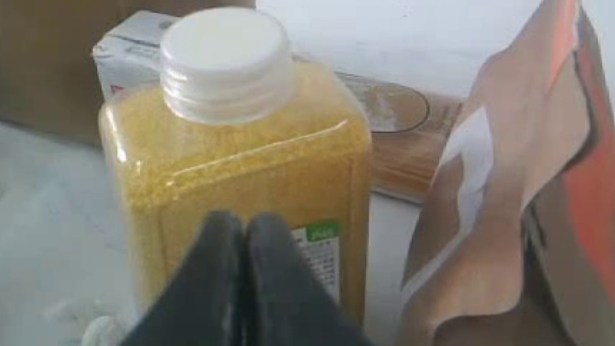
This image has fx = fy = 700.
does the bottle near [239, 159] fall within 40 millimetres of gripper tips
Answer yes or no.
no

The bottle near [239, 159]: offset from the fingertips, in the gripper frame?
right 1 millimetre, down 25 millimetres and forward 88 millimetres

